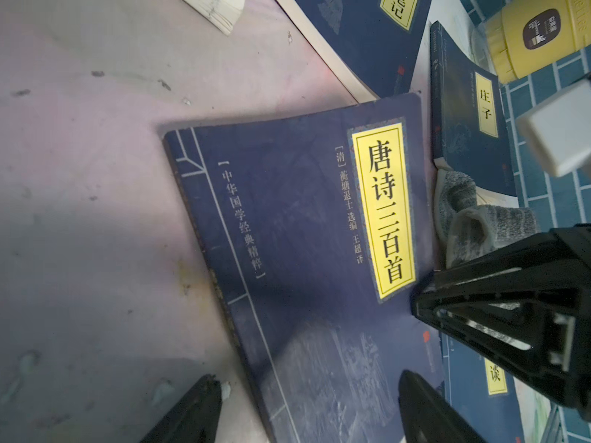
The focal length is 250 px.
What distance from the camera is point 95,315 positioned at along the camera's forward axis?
0.080m

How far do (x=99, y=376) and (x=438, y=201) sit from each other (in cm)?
27.3

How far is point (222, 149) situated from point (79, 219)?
5.2 centimetres

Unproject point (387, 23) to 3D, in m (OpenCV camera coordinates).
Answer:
(0.072, -0.142, 0.197)

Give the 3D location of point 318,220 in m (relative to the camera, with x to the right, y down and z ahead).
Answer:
(0.012, 0.000, 0.125)

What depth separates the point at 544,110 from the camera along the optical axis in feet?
0.308

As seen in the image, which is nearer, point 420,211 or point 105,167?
point 105,167

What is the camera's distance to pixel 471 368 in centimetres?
20.8

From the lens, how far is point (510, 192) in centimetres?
28.7

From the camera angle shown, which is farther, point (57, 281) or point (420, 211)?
point (420, 211)

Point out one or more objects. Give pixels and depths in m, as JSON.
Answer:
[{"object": "cover", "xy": [311, 402], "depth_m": 0.115}]

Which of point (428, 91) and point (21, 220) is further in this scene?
point (428, 91)

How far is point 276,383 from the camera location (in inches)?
4.22

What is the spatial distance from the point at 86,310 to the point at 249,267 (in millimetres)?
53

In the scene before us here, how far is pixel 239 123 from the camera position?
110 millimetres

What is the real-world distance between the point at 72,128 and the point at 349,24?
17.1 centimetres

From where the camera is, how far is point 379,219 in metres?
0.142

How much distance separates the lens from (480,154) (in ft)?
0.952
